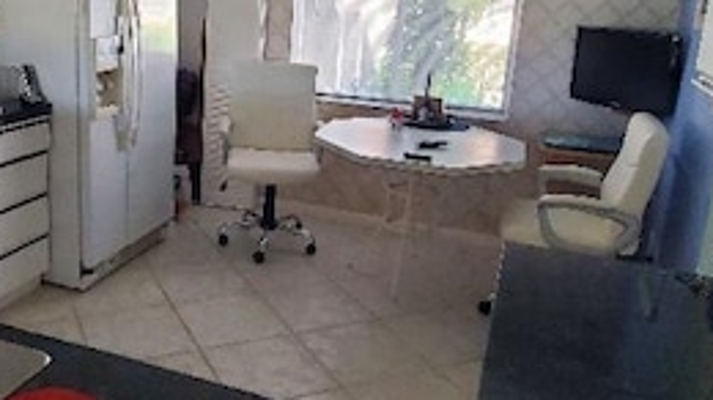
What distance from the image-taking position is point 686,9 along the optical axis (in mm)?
3889

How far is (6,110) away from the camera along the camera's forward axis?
9.59 ft

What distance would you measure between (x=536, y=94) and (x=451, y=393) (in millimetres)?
2094

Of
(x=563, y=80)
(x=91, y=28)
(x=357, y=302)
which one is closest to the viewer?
(x=91, y=28)

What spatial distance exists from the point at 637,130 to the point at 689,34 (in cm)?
79

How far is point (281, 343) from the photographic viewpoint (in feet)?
10.1

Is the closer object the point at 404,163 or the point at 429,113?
the point at 404,163

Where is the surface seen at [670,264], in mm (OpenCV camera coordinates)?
(1483, 298, 3681)

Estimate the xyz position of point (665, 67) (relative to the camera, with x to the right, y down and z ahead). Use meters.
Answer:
(1.54, -0.69, 3.82)

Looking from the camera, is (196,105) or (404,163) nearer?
(404,163)

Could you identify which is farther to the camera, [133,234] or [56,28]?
[133,234]

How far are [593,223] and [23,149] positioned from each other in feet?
8.36

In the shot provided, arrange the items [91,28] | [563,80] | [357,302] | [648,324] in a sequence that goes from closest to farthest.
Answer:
[648,324]
[91,28]
[357,302]
[563,80]

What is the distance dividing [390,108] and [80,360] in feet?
11.7

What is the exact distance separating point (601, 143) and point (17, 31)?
3.02m

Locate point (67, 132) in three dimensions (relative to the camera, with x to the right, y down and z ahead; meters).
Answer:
(-1.34, -0.31, 3.12)

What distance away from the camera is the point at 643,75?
3.88m

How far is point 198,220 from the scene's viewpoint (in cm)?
439

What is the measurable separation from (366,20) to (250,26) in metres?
0.73

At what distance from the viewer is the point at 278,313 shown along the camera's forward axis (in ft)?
11.0

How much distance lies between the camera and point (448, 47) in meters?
4.43

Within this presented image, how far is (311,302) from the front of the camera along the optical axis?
349 cm

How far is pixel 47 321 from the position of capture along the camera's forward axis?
3.06m
